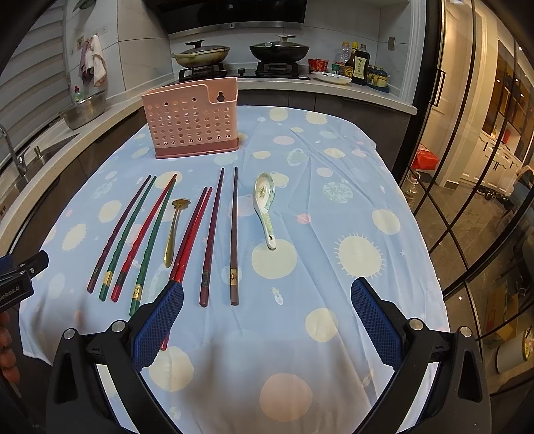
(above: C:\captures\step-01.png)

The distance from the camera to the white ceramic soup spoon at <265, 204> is 28.7 cm.
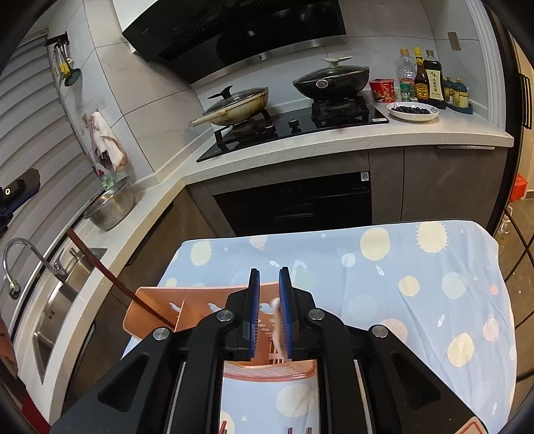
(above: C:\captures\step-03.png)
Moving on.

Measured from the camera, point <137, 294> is 19.8 cm away.
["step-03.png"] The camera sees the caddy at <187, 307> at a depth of 20.0 cm.
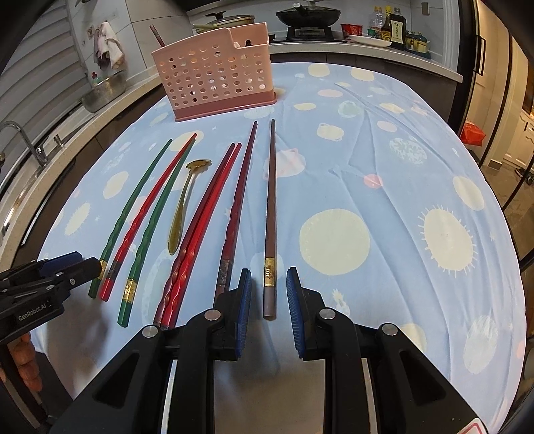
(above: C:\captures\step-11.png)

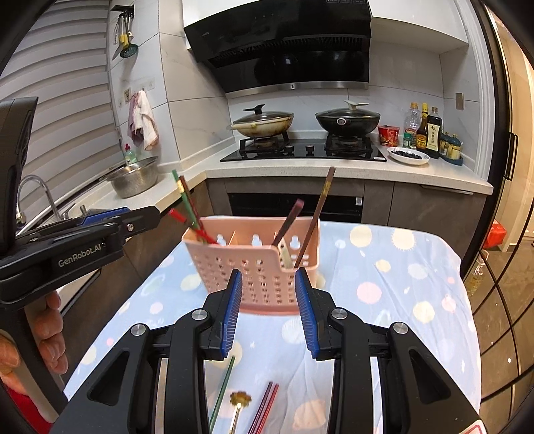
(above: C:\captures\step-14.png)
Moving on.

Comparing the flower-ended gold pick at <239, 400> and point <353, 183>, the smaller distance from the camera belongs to the flower-ended gold pick at <239, 400>.
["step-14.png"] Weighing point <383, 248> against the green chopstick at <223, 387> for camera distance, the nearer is the green chopstick at <223, 387>.
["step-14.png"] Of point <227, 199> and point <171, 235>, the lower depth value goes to point <171, 235>.
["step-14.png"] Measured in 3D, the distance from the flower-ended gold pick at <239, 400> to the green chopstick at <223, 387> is 3.1 cm.
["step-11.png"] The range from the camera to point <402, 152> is 19.0 cm.
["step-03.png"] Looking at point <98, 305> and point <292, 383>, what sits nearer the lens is point <292, 383>.
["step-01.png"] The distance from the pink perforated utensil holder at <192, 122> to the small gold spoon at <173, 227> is 21.2 cm.
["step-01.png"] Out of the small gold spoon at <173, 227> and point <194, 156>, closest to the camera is the small gold spoon at <173, 227>.
